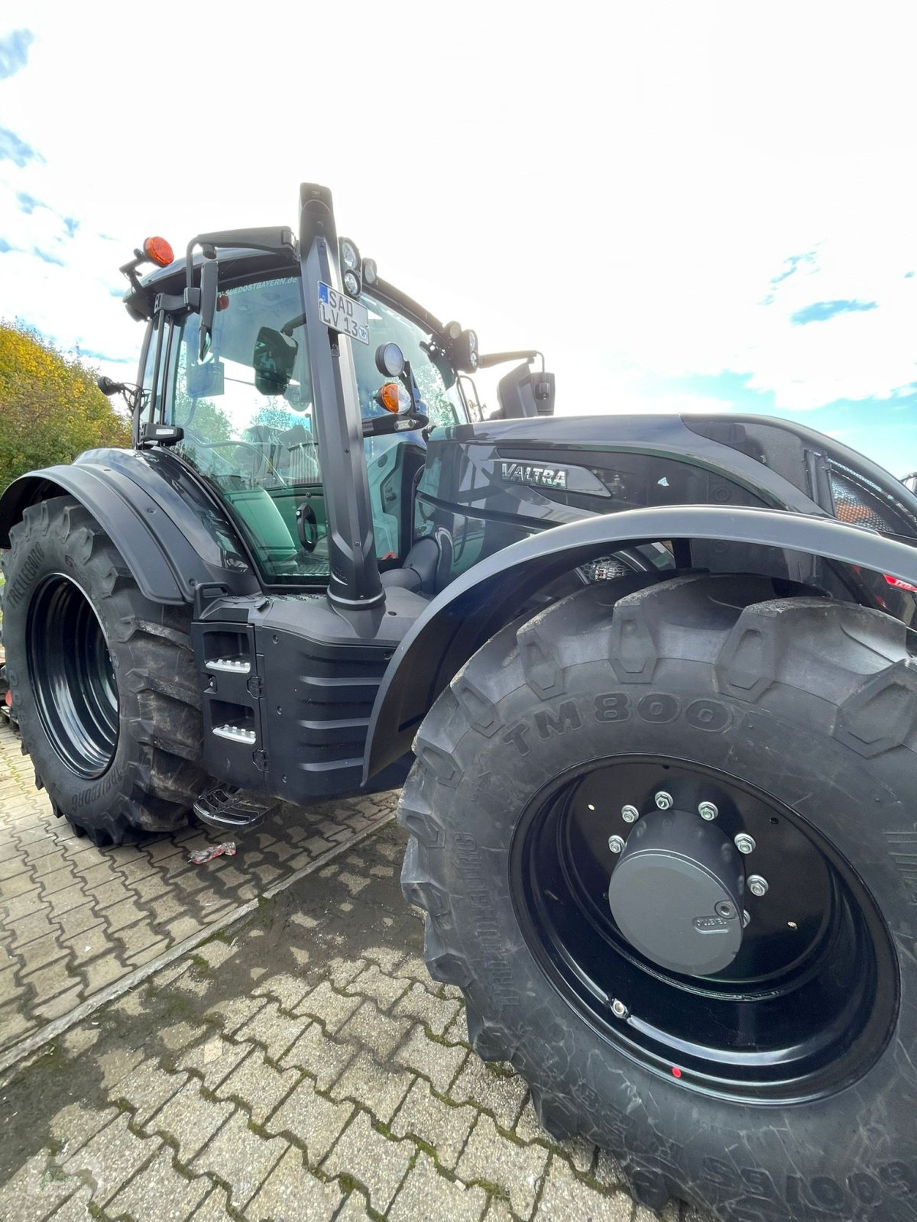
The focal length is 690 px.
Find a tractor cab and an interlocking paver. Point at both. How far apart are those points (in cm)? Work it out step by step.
Tractor cab: pixel (275, 407), depth ~ 265.9 cm
Interlocking paver: pixel (371, 1160), depth ~ 167.9 cm
Gap in the image plane ~ 217.3 cm
Depth gap = 265.9 - 167.9 = 98.0 cm
Total distance = sqrt(gap in the image plane**2 + depth gap**2) = sqrt(217.3**2 + 98.0**2) = 238.4 cm
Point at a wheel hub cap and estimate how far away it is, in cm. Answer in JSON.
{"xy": [680, 893], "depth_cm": 151.4}
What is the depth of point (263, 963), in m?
2.309
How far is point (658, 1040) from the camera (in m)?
1.629
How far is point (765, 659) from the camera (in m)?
1.348
